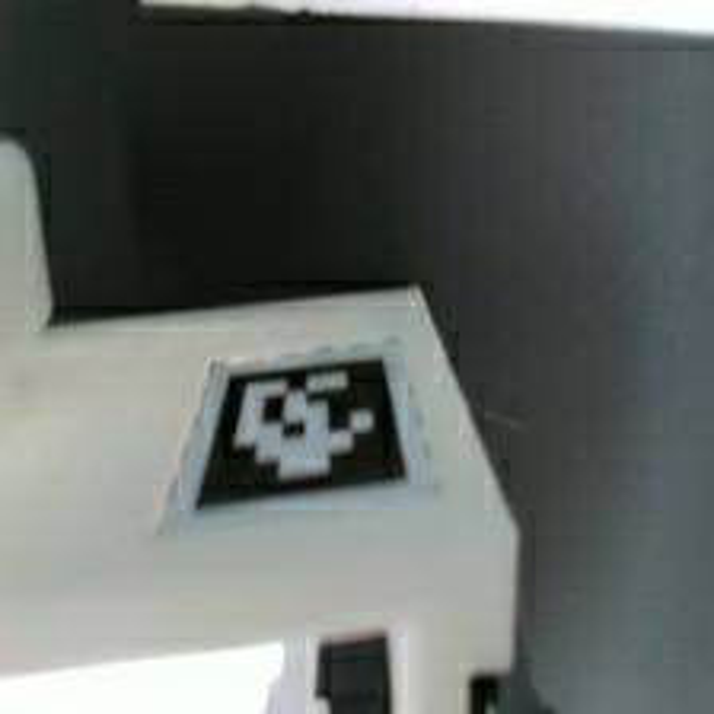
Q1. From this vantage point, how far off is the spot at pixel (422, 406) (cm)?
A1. Maybe 5.7 centimeters.

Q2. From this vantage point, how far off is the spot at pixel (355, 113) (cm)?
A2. Maybe 7.7 centimeters.

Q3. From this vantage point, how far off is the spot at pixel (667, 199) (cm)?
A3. Maybe 8.5 centimeters.

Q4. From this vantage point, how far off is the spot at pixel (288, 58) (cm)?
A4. Maybe 7.5 centimeters.

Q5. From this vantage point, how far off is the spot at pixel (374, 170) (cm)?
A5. Maybe 7.9 centimeters.

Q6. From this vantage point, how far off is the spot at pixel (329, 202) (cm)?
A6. Maybe 8.0 centimeters.

